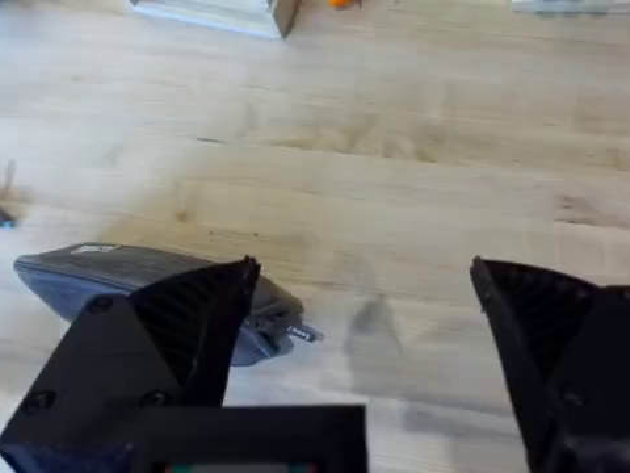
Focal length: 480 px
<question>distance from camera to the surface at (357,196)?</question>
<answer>47.4 cm</answer>
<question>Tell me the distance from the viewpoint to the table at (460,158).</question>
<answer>46.4 cm</answer>
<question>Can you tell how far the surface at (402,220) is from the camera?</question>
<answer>46.1 cm</answer>
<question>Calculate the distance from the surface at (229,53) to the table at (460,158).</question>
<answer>27.5 cm</answer>
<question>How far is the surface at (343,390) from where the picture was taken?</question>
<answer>43.9 cm</answer>
